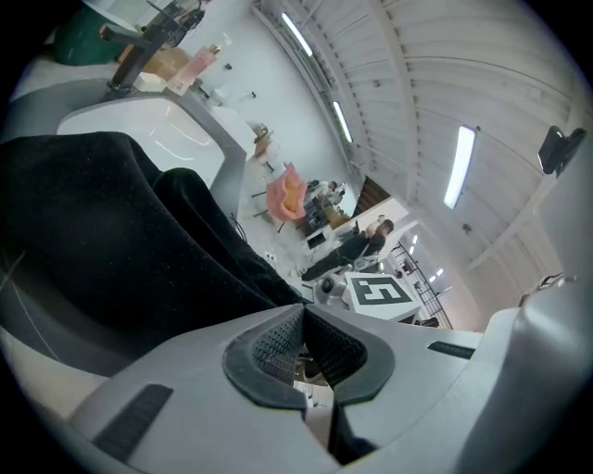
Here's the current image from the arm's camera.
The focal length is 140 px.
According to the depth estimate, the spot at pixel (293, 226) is 3.45 m from the camera.
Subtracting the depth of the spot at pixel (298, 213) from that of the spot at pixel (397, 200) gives 0.90 m.
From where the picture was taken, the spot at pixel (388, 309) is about 0.10 m away.
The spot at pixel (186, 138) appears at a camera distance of 0.28 m.
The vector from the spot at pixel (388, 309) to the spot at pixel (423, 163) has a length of 3.24 m.
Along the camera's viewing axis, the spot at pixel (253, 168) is 3.14 m out.
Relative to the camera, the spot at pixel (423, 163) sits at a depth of 1.97 m.
